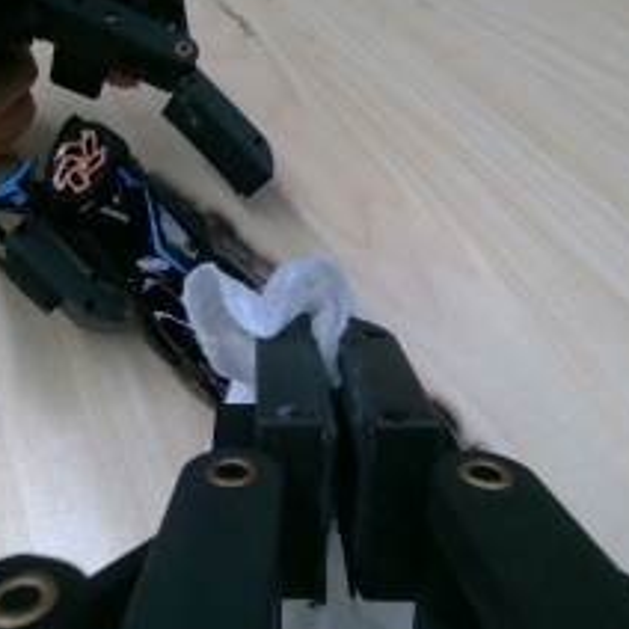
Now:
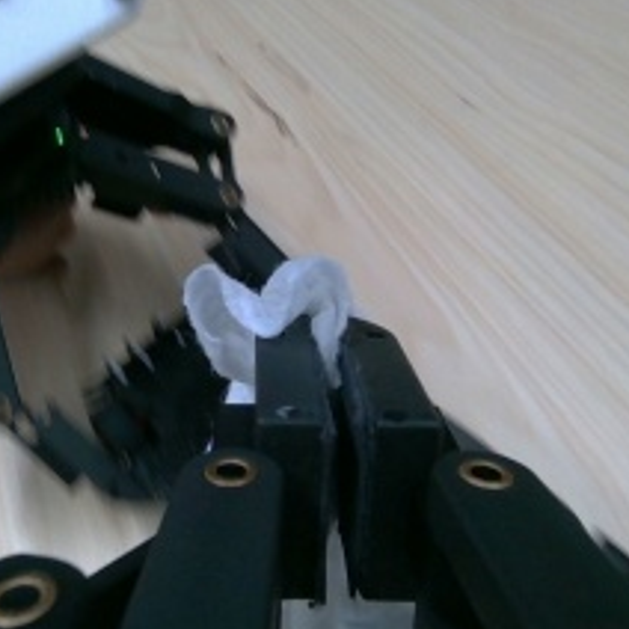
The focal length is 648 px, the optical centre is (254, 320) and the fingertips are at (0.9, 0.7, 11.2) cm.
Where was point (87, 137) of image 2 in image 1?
out of view
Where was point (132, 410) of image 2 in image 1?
[109, 245]
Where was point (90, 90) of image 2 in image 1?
out of view
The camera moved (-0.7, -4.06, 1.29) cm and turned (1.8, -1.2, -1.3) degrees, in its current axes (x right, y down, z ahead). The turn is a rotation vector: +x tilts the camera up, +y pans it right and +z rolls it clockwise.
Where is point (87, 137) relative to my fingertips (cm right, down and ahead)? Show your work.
Same point in image 1: out of view, so can't triangulate
Depth by eye ≈ 18.2 cm
Right of the camera = (x − centre x) × depth / focal length = (87 − 254) × 18.2 / 648 = -4.7 cm
Down from the camera = (y − centre y) × depth / focal length = (137 − 320) × 18.2 / 648 = -5.1 cm
Offset = (right, down, depth) − fingertips = (-4.7, -5.1, 18.2) − (0.9, 0.7, 11.2) = (-5.6, -5.8, 7.0) cm
Would closing now pinch that exact spot? no
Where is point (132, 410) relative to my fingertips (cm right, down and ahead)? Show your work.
Same point in image 1: (109, 245)
Lens distortion: small
Corrected for the turn = (109, 245) rotated by (-1.8, 1.2, 1.3) degrees = (125, 263)
Shift in y = 263 − 410 = -147 px
Pixels from centre = 263 − 320 = -57 px
Depth = (focal length × move down − pixels from centre × move ahead) / shift = (648 × (-4.06) − (-57) × 1.29) / (-147) = (-2630.88 − (-73.53)) / (-147) = -2557.35 / (-147) = 17.4 cm
Right of the camera = (x − centre x) × depth / focal length = (132 − 254) × 17.4 / 648 = -3.3 cm
Down from the camera = (y − centre y) × depth / focal length = (410 − 320) × 17.4 / 648 = 2.4 cm
Offset = (right, down, depth) − fingertips = (-3.3, 2.4, 17.4) − (0.9, 0.7, 11.2) = (-4.2, 1.7, 6.2) cm
Would closing now pinch that exact spot? no
